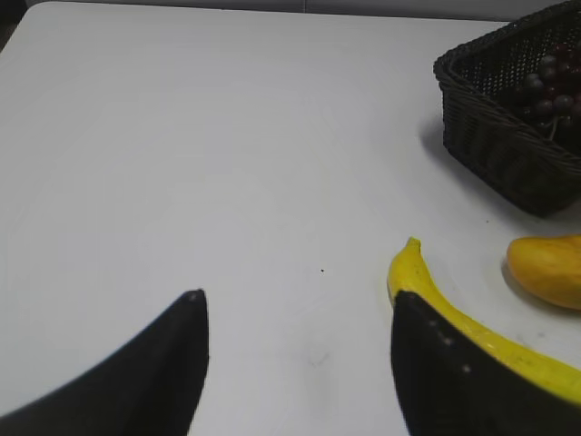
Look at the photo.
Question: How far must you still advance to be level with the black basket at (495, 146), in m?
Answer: 0.311 m or so.

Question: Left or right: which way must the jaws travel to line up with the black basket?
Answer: The black basket? right.

